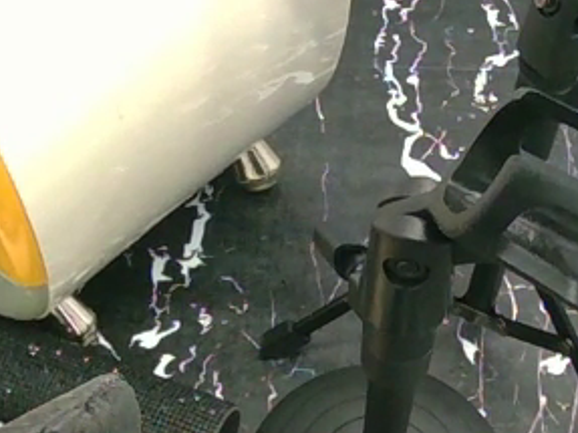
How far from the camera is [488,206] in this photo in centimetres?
17.8

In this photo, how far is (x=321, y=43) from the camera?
1.215 ft

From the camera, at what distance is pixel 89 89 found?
0.920 ft

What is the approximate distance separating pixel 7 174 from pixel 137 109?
0.050m

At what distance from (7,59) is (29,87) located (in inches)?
0.41

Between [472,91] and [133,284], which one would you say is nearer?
[133,284]

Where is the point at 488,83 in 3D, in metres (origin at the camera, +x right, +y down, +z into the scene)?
(0.119, -0.078, 0.513)

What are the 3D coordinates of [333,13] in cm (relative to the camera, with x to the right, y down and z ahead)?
(1.9, -8.2, 36.4)

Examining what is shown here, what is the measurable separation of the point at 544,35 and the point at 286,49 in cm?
11.4

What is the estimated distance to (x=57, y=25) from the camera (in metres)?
0.264

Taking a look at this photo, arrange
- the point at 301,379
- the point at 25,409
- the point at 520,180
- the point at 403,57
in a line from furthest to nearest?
the point at 403,57, the point at 301,379, the point at 25,409, the point at 520,180

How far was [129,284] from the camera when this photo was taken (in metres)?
0.431

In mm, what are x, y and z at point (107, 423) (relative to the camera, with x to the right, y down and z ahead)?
(-27, 32, 136)

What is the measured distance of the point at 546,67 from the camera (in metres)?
0.275

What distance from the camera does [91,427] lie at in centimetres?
13.0

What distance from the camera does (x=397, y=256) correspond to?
214 mm

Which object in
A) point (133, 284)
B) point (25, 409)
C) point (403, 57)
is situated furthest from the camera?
point (403, 57)

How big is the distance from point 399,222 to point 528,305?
9.03 inches

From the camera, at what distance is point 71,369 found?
365 mm

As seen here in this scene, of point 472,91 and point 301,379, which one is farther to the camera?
point 472,91

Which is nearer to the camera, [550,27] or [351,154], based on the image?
[550,27]

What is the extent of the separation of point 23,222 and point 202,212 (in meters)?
0.173

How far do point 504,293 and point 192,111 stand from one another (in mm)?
186
